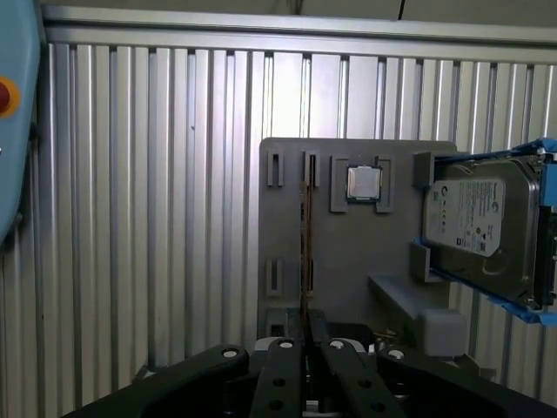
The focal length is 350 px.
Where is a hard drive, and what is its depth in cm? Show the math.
Pixel: (488, 232)
Edges: (489, 158), (489, 293)
Span in pixels = 293 - 158 = 135 px
Actual span: about 10.1 cm
Depth = focal length * actual span / span in pixels = 350 * 10.1 / 135 = 26.2 cm
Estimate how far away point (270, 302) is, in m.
0.36
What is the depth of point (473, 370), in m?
0.27
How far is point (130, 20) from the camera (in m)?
0.34
